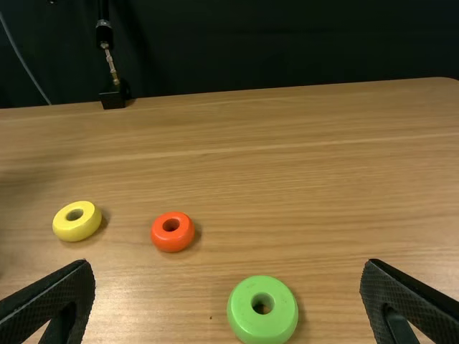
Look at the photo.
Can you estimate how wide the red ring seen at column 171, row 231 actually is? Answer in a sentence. The breadth of the red ring seen at column 171, row 231 is about 4.3 cm.
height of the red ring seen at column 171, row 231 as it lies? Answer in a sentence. In this pose, the height of the red ring seen at column 171, row 231 is 2.1 cm.
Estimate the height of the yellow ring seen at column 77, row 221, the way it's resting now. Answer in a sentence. As it sits, the yellow ring seen at column 77, row 221 is 2.1 cm tall.
